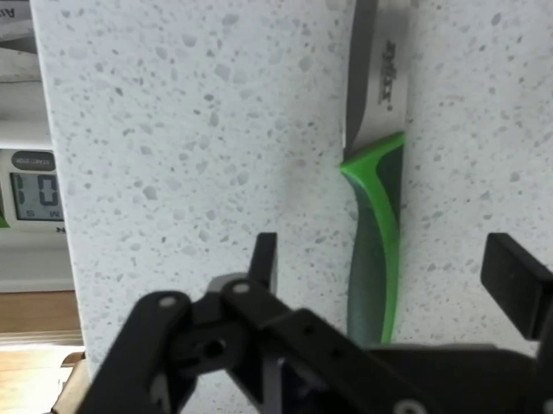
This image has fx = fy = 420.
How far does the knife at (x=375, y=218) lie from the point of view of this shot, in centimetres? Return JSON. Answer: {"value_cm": 16.4}
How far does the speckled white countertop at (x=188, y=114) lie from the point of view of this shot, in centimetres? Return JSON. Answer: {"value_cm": 15.0}
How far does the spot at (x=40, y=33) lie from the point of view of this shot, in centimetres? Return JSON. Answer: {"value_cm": 13.7}
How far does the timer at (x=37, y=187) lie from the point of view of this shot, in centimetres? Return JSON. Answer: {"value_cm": 29.6}
